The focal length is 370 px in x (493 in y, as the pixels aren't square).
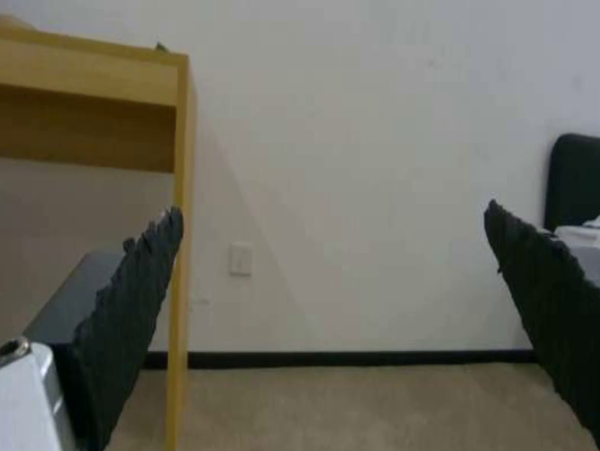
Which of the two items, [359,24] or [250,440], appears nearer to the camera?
[250,440]

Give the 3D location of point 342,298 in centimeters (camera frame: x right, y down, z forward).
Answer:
(17.6, 22.3, 152.6)

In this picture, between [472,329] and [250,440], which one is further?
[472,329]

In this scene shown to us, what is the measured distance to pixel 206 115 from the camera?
1.395 metres

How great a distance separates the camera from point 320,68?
4.787ft

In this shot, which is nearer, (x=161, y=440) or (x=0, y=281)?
(x=161, y=440)

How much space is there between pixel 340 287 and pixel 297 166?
1.338 ft

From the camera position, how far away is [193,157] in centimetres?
128.0

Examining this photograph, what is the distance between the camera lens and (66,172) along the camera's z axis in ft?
4.303

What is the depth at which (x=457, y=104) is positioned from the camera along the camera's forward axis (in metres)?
1.569

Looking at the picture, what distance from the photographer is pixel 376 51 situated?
4.901 ft

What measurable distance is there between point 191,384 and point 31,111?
826 mm

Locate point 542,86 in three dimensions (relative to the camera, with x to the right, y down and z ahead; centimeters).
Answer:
(108.6, -46.5, 163.3)

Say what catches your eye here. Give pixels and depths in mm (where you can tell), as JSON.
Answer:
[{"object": "wall socket", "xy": [241, 259], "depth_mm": 1444}, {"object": "desk leg", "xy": [184, 253]}]

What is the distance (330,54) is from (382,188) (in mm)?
455

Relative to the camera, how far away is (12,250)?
1.292m

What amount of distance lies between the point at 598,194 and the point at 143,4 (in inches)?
78.76

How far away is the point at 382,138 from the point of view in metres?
1.521
